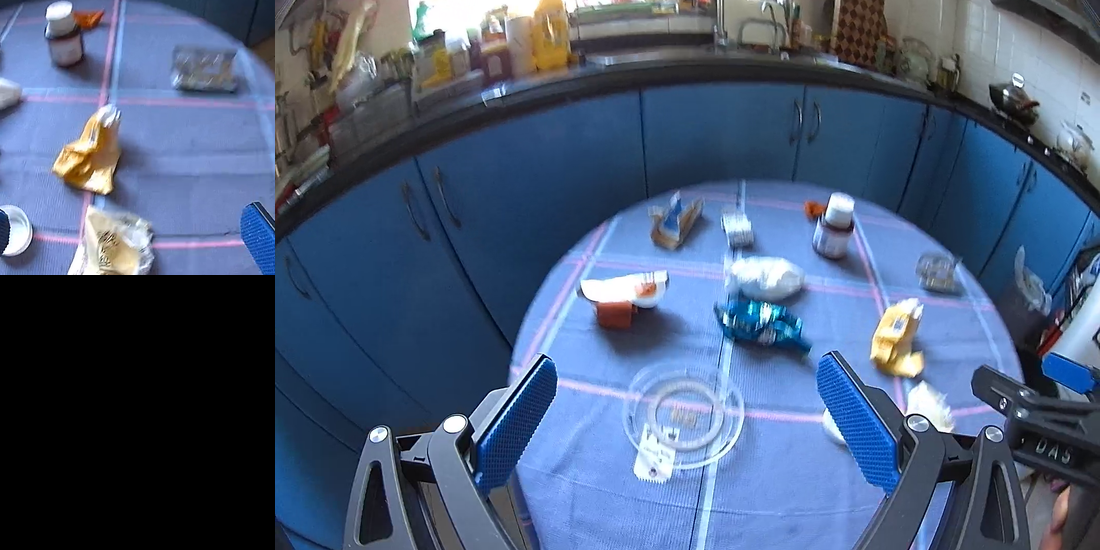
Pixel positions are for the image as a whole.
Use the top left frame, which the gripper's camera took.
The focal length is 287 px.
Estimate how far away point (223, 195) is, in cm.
23.2
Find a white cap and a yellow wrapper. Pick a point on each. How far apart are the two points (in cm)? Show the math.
White cap: at (60, 12), depth ~ 29.0 cm
Yellow wrapper: at (92, 154), depth ~ 24.5 cm
Difference in the image plane ~ 15.4 cm
Depth difference = 29.0 - 24.5 = 4.5 cm
Straight-line distance = sqrt(difference in the image plane**2 + depth difference**2) = sqrt(15.4**2 + 4.5**2) = 16.0 cm
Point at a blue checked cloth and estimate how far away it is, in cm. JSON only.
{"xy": [195, 182], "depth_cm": 24.1}
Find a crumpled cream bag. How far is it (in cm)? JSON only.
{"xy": [111, 266], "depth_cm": 17.3}
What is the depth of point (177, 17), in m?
0.402
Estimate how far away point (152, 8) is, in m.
0.416
